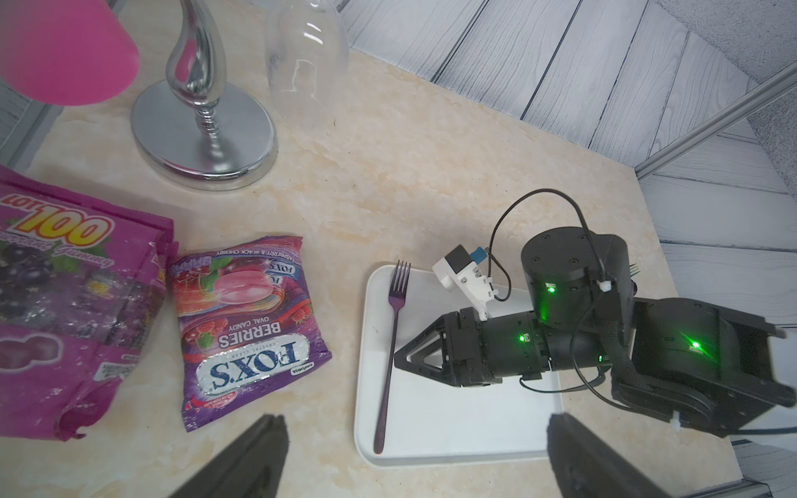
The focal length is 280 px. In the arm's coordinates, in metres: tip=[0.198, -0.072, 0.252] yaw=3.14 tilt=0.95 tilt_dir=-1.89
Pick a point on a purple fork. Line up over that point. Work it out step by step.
Purple fork: pixel (398, 294)
Spot straight below the gripper: (318, 401)
Gap right in the image: about 0.085 m
Gap up in the image: about 0.116 m
Image right, in the arm's axes = (cos(yaw), sin(yaw)) = (cos(3.14), sin(3.14)) = (-1.000, 0.002)
Image up, in the arm's axes = (-sin(yaw), cos(yaw)) = (-0.002, -1.000)
Move = gap right * image right + gap up * image up = 0.085 * (-1.000, 0.002) + 0.116 * (-0.002, -1.000) = (-0.085, -0.116) m
Goal = tip + move = (0.198, -0.072) + (-0.085, -0.116) = (0.113, -0.188) m
Length of the move = sqrt((-0.085)^2 + (-0.116)^2) = 0.144 m
Lined up already (within 0.02 m)? 0.144 >= 0.02, so no
